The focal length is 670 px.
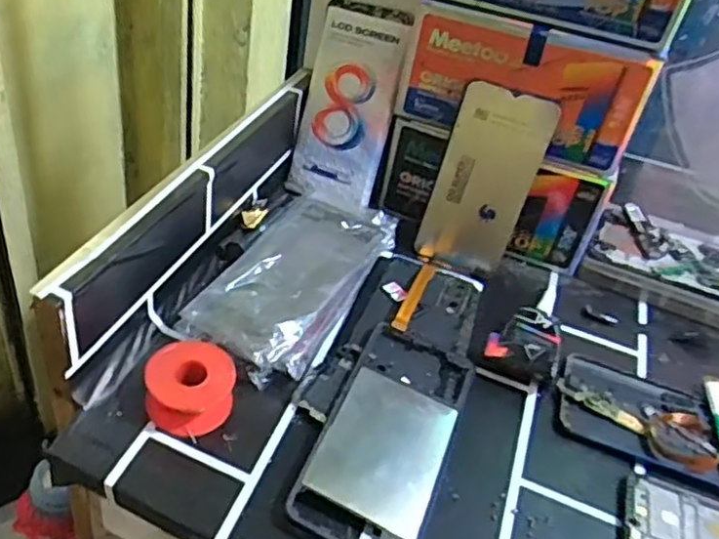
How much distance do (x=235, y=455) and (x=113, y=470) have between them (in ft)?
0.230

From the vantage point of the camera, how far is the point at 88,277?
0.368m

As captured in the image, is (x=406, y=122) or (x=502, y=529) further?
(x=406, y=122)

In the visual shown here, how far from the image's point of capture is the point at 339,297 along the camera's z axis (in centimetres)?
49.2

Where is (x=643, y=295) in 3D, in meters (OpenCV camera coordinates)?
(0.229, 0.019, 0.581)

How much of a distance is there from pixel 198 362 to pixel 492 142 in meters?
0.279

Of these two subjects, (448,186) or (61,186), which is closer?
(448,186)

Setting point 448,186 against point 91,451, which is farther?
point 448,186

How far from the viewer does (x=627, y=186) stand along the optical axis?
2.191 feet

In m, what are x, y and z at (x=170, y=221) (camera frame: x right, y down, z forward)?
(-0.130, -0.033, 0.447)

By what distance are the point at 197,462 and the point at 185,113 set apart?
0.679 meters

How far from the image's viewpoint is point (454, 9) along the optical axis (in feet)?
1.627

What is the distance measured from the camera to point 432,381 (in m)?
0.463

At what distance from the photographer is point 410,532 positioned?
383 millimetres

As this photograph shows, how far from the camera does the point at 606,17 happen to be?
46.0 cm

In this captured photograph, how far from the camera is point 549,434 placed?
46.0 centimetres

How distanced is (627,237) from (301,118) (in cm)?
29.5

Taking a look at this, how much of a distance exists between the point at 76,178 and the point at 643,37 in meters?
0.770

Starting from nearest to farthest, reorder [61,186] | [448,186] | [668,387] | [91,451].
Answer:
[91,451] → [668,387] → [448,186] → [61,186]

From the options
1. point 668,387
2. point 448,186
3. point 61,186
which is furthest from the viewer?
point 61,186

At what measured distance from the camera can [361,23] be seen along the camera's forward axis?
54.9 cm

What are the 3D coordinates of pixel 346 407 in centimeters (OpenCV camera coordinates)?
(-0.9, 8.6, 43.1)

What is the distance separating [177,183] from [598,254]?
34.7 cm
